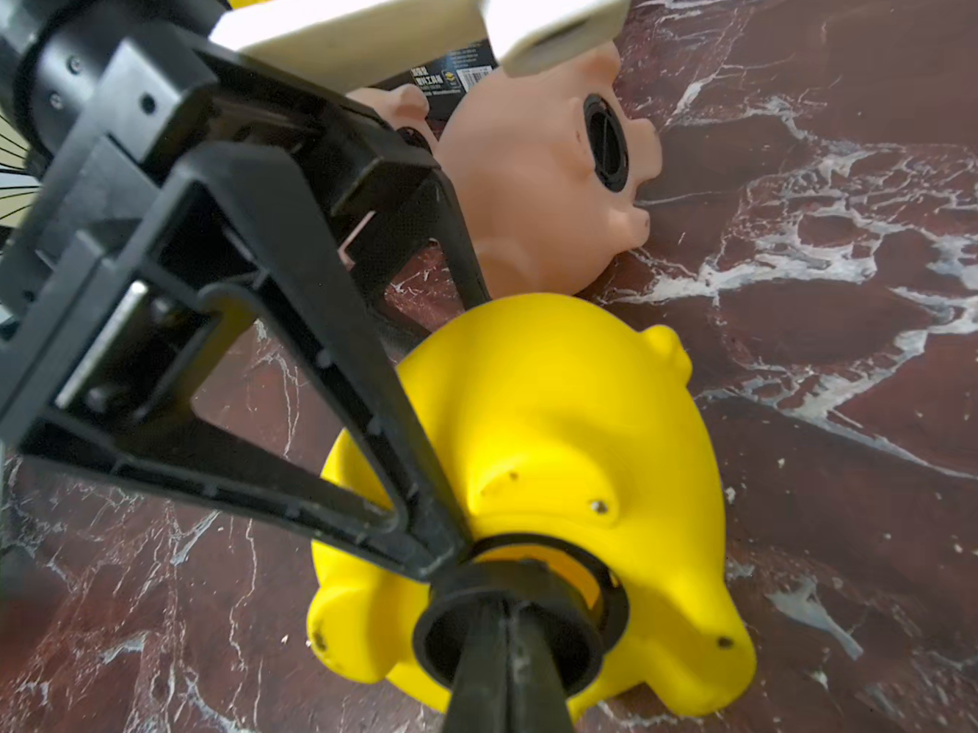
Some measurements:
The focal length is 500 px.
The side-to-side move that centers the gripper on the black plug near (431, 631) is 1.4 centimetres to the left.
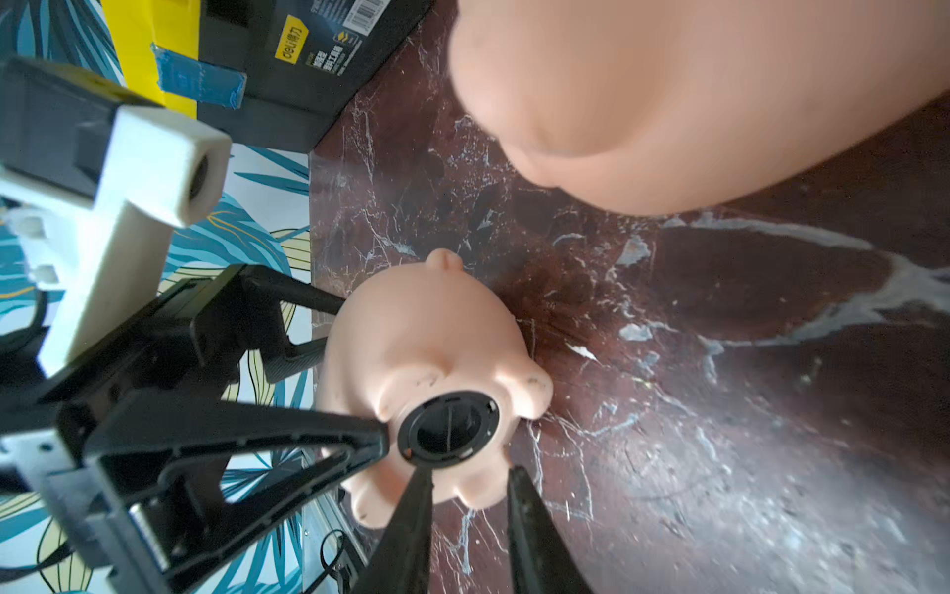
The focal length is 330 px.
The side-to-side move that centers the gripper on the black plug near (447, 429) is 0.9 centimetres to the left.
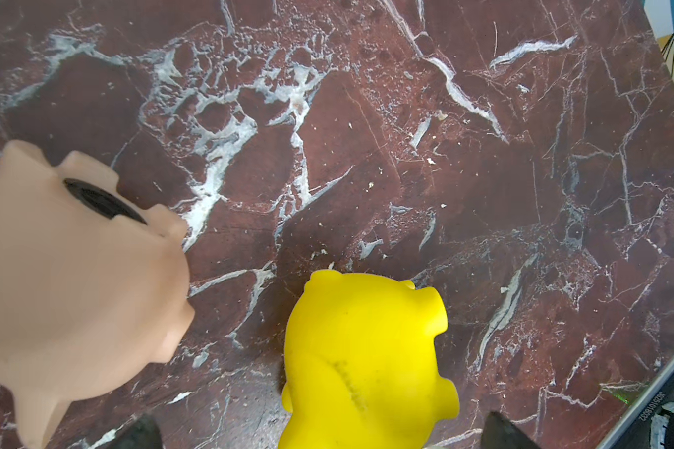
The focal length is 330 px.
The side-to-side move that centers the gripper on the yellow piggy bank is 2.5 centimetres to the right.
